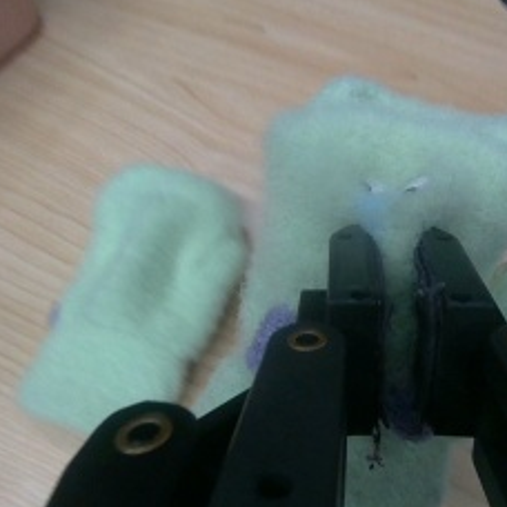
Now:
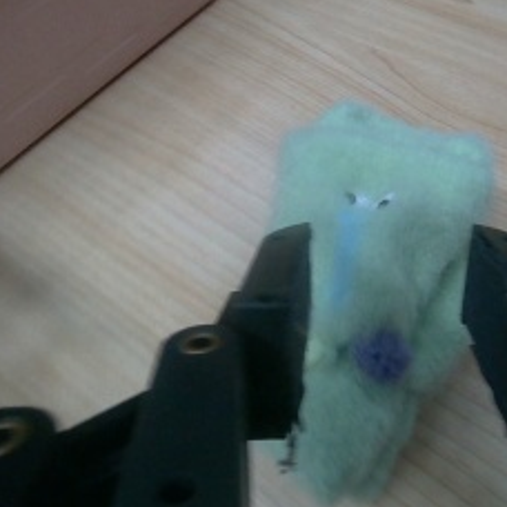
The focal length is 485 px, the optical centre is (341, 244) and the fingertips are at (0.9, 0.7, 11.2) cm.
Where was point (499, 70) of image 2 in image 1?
[284, 89]
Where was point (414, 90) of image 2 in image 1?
[211, 112]
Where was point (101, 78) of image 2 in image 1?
out of view
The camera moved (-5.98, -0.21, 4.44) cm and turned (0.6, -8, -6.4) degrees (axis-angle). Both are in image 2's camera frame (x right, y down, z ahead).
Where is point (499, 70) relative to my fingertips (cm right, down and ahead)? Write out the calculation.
Same point in image 1: (284, 89)
Lens distortion: small
Corrected for the turn = (284, 89) rotated by (-0.6, 8, 6.4) degrees = (369, 94)
Disparity in x = 369 - 499 = -130 px
Pixels from centre = 369 - 341 = 28 px
Depth = (focal length * move right - pixels from centre * move ahead) / disparity = (485 * (-5.98) - 28 * 4.44) / (-130) = (-2900.3 - 124.32) / (-130) = -3024.62 / (-130) = 23.3 cm
Right of the camera = (x - centre x) * depth / focal length = (499 - 341) * 23.3 / 485 = 7.6 cm
Down from the camera = (y - centre y) * depth / focal length = (70 - 244) * 23.3 / 485 = -8.4 cm
From the fingertips = (right, down, depth) - fingertips = (7.6, -8.4, 23.3) - (0.9, 0.7, 11.2) = (6.7, -9.1, 12.1) cm
Between the fingers? no
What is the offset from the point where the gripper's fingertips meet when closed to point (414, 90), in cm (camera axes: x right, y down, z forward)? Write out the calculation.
Same point in image 1: (211, 112)
Lens distortion: small
Corrected for the turn = (211, 112) rotated by (-0.6, 8, 6.4) degrees = (296, 111)
Disparity in x = 296 - 414 = -118 px
Pixels from centre = 296 - 341 = -45 px
Depth = (focal length * move right - pixels from centre * move ahead) / disparity = (485 * (-5.98) - (-45) * 4.44) / (-118) = (-2900.3 - (-199.8)) / (-118) = -2700.5 / (-118) = 22.9 cm
Right of the camera = (x - centre x) * depth / focal length = (414 - 341) * 22.9 / 485 = 3.4 cm
Down from the camera = (y - centre y) * depth / focal length = (90 - 244) * 22.9 / 485 = -7.3 cm
From the fingertips = (right, down, depth) - fingertips = (3.4, -7.3, 22.9) - (0.9, 0.7, 11.2) = (2.5, -8.0, 11.7) cm
Between the fingers? no
